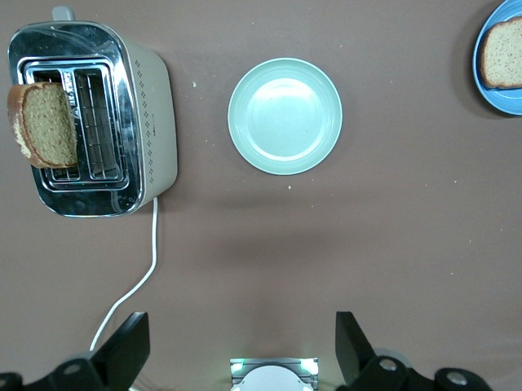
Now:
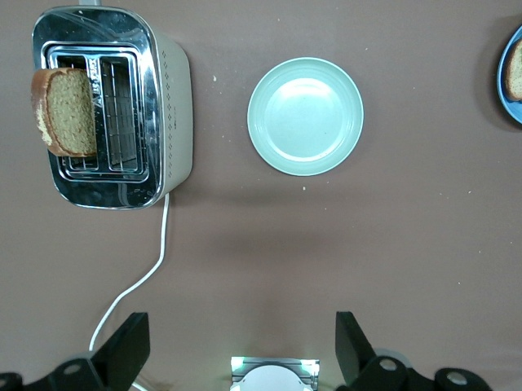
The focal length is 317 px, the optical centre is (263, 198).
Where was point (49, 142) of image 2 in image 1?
[28, 155]
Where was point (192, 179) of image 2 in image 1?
[179, 184]
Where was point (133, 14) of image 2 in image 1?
[103, 26]
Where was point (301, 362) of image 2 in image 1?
[300, 361]
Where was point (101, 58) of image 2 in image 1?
[75, 71]
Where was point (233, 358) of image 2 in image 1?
[232, 361]
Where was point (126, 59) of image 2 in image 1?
[99, 70]
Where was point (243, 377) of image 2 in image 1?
[242, 379]
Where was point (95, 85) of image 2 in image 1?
[71, 98]
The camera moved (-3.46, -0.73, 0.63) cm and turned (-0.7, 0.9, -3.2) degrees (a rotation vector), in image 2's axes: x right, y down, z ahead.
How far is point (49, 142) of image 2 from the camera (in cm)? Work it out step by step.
Same point in image 1: (28, 155)
Lens distortion: small
Corrected for the turn = (28, 155) rotated by (0.7, -0.9, 3.2) degrees = (23, 137)
Parallax in x = 23 − 49 = -26 px
Pixels from centre = 23 − 263 = -240 px
Depth = (focal length × move right − pixels from centre × move ahead) ÷ parallax = (317 × (-3.46) − (-240) × 0.63) ÷ (-26) = (-1096.82 − (-151.2)) ÷ (-26) = -945.62 ÷ (-26) = 36.4 cm
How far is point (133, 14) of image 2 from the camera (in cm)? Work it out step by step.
Same point in image 1: (103, 26)
Lens distortion: small
Corrected for the turn = (103, 26) rotated by (0.7, -0.9, 3.2) degrees = (106, 11)
Parallax in x = 106 − 133 = -27 px
Pixels from centre = 106 − 263 = -157 px
Depth = (focal length × move right − pixels from centre × move ahead) ÷ parallax = (317 × (-3.46) − (-157) × 0.63) ÷ (-27) = (-1096.82 − (-98.91)) ÷ (-27) = -997.91 ÷ (-27) = 37.0 cm
